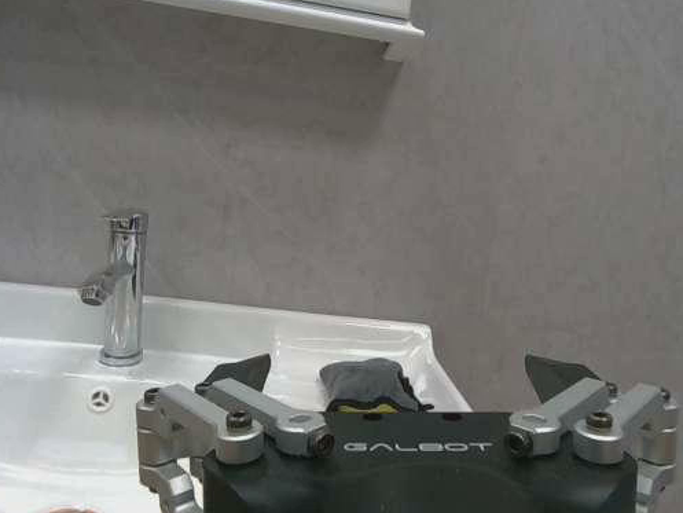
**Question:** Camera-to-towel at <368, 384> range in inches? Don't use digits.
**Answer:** twenty-three inches

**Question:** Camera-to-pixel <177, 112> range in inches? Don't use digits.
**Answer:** twenty-eight inches

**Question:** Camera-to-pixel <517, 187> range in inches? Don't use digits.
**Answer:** thirty inches

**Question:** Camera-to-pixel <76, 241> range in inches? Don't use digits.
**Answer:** twenty-nine inches

